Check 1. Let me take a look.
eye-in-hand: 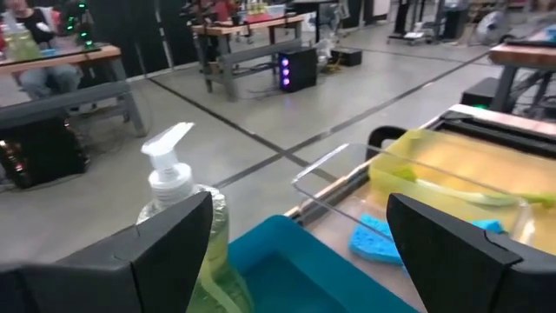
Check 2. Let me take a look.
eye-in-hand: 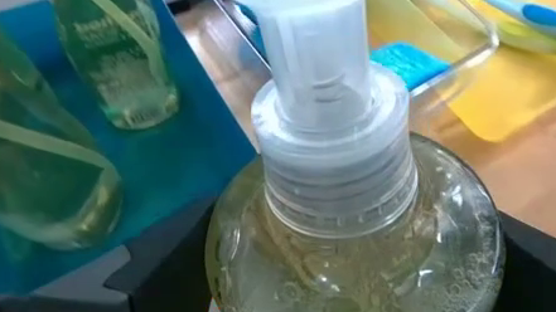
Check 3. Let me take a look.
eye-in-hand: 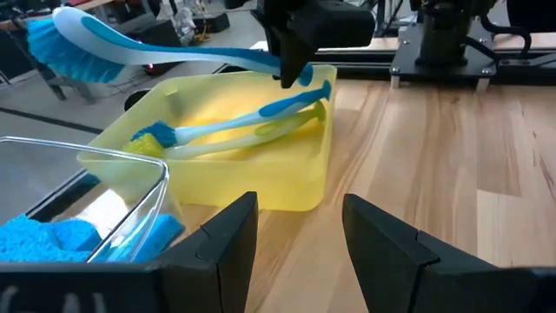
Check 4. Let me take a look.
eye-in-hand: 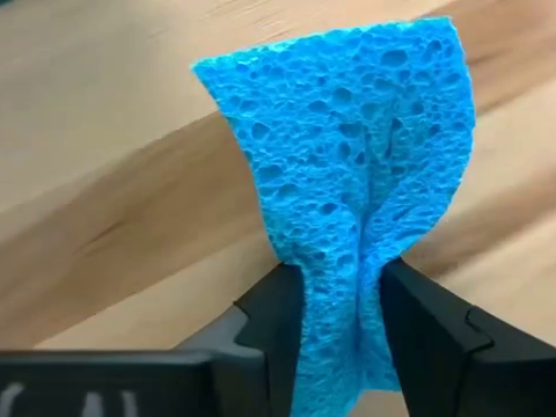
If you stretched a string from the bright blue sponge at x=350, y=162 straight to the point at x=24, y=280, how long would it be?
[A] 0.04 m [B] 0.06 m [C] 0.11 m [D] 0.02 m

[C]

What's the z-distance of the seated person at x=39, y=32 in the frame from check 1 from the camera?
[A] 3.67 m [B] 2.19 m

[B]

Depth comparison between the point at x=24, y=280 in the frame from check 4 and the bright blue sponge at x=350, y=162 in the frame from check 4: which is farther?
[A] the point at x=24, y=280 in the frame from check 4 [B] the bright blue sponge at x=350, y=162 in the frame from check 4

[A]

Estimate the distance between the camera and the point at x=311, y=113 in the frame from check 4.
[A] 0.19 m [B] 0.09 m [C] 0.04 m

[B]

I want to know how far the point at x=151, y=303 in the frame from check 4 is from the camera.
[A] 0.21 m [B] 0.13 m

[B]

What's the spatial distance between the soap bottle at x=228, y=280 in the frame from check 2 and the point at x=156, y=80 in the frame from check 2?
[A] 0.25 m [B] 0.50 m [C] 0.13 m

[A]

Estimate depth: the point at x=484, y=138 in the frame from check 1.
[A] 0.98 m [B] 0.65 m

[B]

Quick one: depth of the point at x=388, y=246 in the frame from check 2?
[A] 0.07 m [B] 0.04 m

[A]

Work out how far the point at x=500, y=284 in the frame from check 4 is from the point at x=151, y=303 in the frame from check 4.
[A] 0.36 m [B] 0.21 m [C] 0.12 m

[C]

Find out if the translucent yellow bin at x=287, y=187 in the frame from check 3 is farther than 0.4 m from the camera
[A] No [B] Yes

[A]

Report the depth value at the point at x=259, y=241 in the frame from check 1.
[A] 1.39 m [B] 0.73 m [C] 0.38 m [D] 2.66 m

[C]

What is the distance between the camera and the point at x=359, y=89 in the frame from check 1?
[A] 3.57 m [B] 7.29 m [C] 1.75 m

[A]

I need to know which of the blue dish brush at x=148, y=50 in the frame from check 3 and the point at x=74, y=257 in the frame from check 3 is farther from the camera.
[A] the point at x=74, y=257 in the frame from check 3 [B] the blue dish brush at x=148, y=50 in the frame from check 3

[B]

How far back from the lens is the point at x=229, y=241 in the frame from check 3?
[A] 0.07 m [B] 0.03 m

[A]

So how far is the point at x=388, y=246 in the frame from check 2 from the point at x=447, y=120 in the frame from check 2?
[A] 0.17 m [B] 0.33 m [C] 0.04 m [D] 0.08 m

[B]

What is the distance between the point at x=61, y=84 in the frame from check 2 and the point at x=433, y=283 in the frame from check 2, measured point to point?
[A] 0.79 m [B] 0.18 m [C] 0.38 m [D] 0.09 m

[C]

